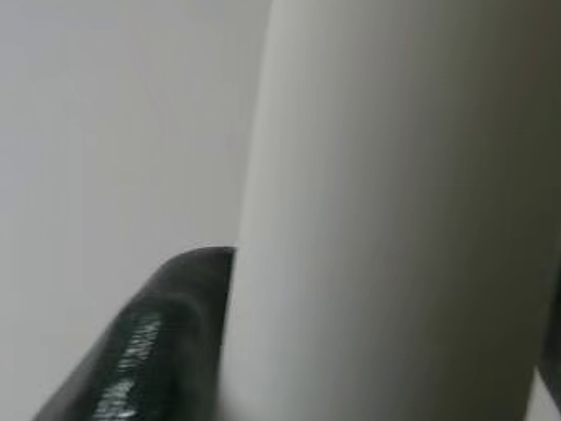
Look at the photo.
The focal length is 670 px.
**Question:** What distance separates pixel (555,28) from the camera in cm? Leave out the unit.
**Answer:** 5.9

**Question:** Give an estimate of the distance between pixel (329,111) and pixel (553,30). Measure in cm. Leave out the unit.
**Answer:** 2.2

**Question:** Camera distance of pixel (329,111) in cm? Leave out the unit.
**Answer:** 6.1

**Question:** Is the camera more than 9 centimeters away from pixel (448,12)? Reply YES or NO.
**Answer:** NO

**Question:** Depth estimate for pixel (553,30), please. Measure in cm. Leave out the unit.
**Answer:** 5.9

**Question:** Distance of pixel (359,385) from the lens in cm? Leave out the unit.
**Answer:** 6.0

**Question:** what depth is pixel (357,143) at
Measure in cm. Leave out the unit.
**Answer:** 6.0

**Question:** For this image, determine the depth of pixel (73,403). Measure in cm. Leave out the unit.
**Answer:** 6.3

